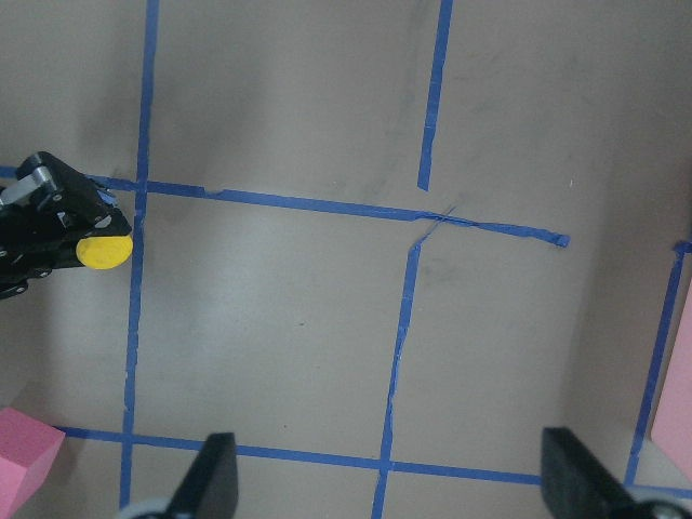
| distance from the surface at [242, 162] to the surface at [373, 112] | 12.0 cm |
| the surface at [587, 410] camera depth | 46.2 cm |
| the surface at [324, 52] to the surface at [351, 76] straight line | 3.0 cm |
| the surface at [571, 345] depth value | 45.4 cm |
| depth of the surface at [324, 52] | 42.0 cm |
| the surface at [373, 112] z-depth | 42.7 cm |
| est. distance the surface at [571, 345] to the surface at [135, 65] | 45.2 cm |
